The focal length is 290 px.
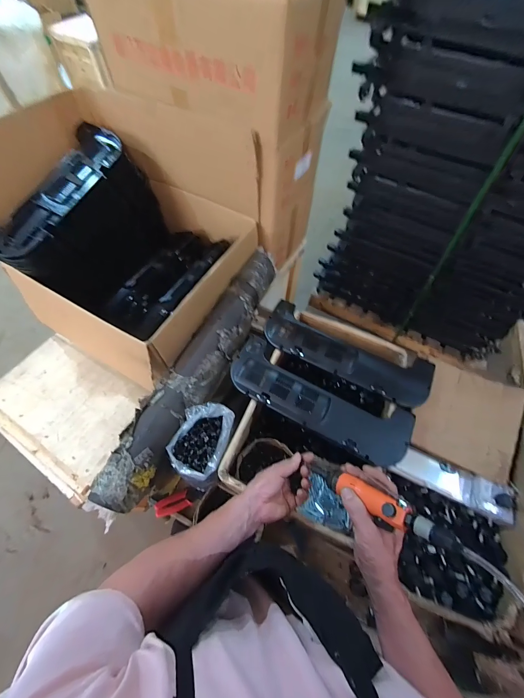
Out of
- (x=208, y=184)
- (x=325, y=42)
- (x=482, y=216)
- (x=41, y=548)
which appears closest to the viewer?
(x=325, y=42)

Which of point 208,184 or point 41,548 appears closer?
point 208,184

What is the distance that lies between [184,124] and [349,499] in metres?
1.033

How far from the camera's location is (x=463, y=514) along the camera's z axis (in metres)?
0.730

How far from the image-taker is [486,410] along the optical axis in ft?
2.536

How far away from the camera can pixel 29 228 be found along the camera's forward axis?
780 mm

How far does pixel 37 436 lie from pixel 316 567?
34.70 inches

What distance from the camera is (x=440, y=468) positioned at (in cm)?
76.5

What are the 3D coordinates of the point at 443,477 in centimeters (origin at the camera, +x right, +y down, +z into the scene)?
(47.2, 33.3, 76.0)

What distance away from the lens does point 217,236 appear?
44.52 inches

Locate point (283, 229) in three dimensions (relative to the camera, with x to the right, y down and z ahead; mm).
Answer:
(79, -429, 1045)

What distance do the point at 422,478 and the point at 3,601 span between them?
1758 millimetres

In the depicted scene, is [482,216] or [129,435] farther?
[482,216]

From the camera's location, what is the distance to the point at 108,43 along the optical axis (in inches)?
29.52

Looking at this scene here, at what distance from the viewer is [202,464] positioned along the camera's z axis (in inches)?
27.63

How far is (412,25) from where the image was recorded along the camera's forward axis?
93.0 centimetres

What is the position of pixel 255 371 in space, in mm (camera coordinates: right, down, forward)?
(-18, 60, 782)

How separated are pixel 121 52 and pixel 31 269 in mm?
617

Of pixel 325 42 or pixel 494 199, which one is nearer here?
pixel 325 42

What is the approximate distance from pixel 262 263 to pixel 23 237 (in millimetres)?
668

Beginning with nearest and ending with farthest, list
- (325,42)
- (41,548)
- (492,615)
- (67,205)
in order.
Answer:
(492,615), (325,42), (67,205), (41,548)

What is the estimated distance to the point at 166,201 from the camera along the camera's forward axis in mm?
1108

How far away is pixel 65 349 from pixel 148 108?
2.681 feet
